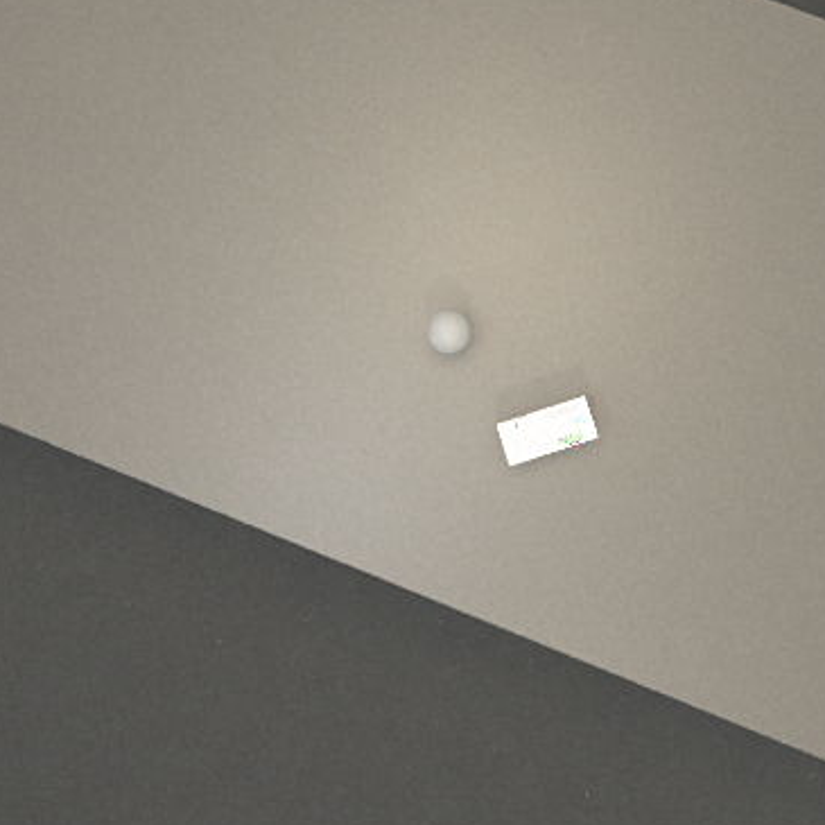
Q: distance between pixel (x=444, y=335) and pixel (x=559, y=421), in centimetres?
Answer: 13.2 centimetres
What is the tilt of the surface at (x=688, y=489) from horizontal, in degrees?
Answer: 0 degrees
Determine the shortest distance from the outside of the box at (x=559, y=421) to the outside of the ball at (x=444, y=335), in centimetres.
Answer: 7.6 centimetres
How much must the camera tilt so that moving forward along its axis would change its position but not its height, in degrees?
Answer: 84 degrees
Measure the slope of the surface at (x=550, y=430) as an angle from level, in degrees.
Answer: 0 degrees
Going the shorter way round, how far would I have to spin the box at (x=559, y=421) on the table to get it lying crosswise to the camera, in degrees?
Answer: 18 degrees
